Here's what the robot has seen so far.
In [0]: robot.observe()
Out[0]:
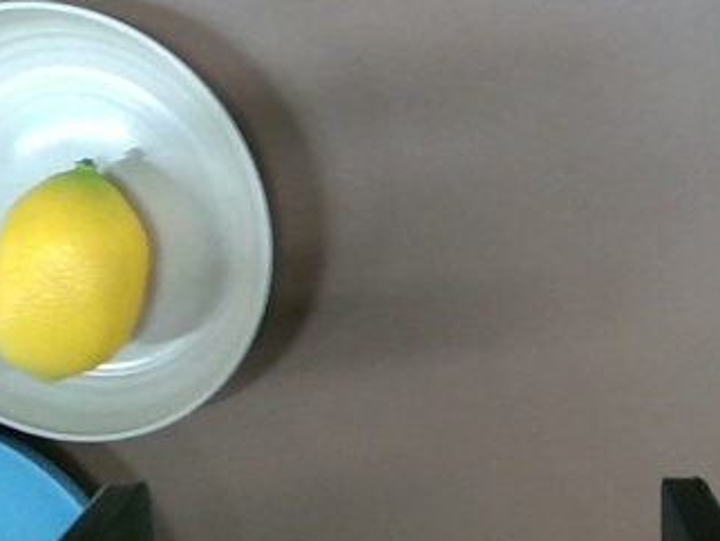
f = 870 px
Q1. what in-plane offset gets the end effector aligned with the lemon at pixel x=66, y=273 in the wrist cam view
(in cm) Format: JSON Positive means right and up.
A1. {"right_cm": -14.5, "up_cm": 0.1}

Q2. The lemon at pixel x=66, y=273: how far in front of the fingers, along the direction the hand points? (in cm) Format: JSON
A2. {"value_cm": 17.9}

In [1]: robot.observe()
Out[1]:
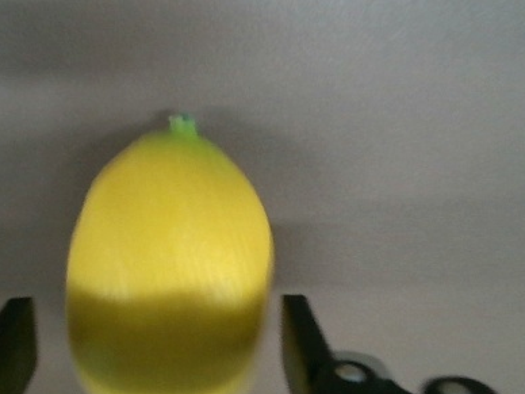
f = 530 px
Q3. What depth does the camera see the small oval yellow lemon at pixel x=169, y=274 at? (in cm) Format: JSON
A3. {"value_cm": 14.1}

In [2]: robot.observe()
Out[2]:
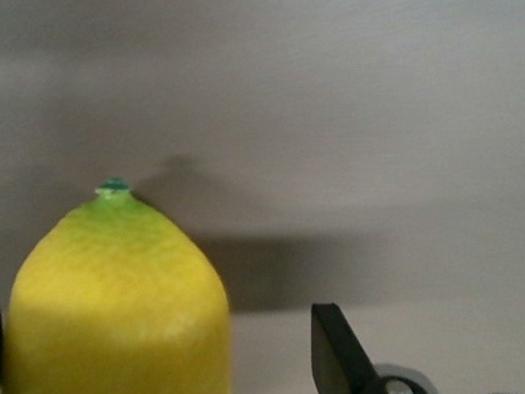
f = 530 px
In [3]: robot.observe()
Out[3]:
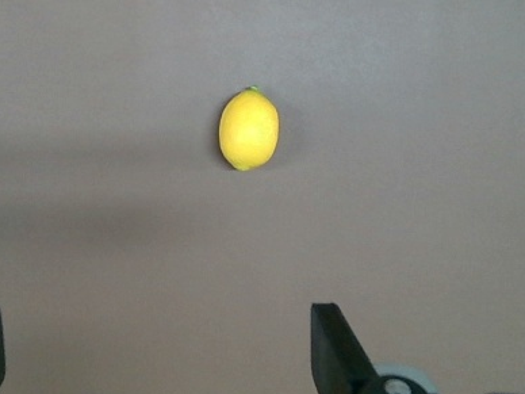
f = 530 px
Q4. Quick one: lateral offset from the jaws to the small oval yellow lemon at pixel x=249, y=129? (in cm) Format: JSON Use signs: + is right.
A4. {"right_cm": 7.4}

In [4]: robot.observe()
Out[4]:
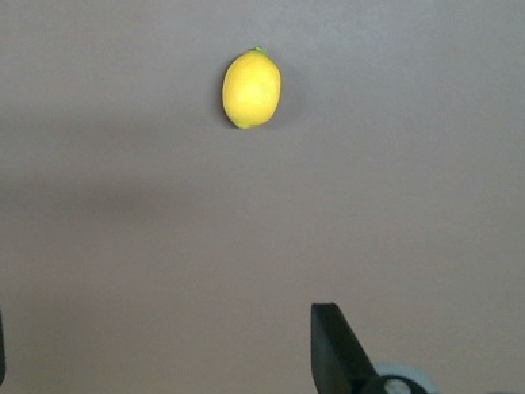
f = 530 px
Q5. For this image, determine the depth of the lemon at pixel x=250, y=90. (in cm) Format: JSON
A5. {"value_cm": 56.8}

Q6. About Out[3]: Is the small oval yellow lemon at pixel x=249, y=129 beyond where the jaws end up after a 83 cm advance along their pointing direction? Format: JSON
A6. {"value": false}

